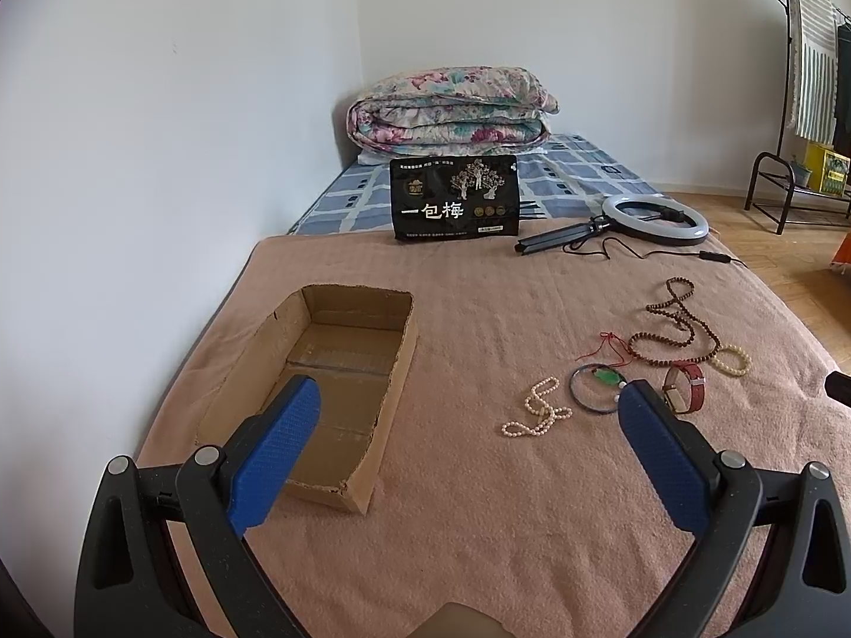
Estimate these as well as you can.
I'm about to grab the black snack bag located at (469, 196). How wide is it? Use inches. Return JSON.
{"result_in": 5.8}
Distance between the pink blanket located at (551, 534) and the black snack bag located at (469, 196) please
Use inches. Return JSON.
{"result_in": 21.8}
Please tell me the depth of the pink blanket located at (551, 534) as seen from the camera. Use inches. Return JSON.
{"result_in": 9.4}
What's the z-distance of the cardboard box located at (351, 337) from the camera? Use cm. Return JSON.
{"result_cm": 44.6}
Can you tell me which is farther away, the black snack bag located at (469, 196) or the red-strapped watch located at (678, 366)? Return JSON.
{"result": "black snack bag"}
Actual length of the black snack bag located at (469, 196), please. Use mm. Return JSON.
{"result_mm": 237}
